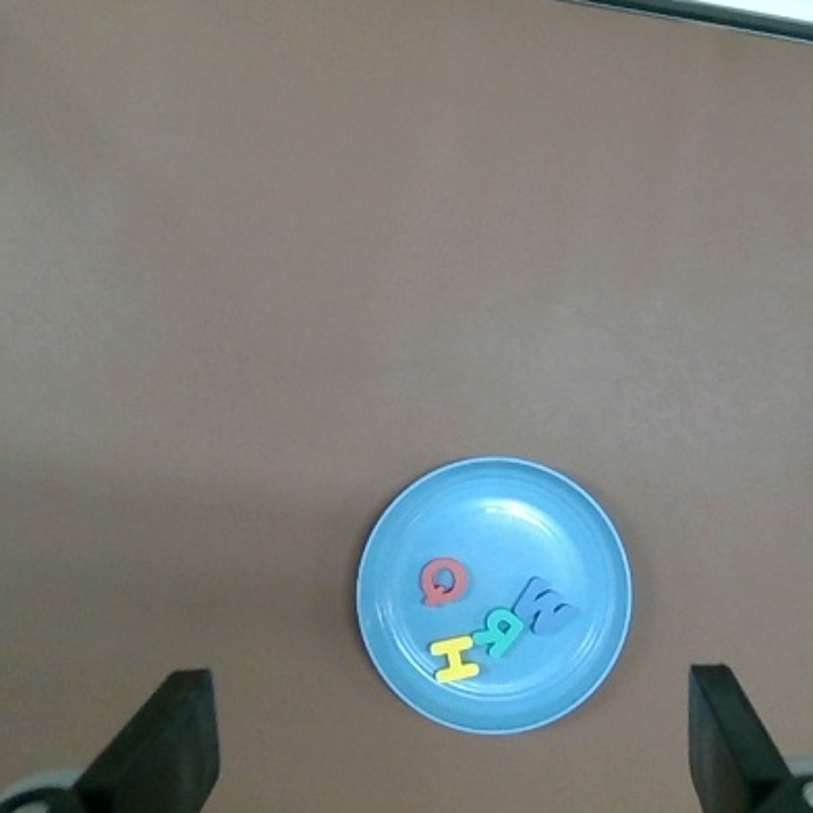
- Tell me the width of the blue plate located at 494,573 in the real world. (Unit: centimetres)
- About 19.7 centimetres
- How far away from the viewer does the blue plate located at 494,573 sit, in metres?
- About 0.592 metres
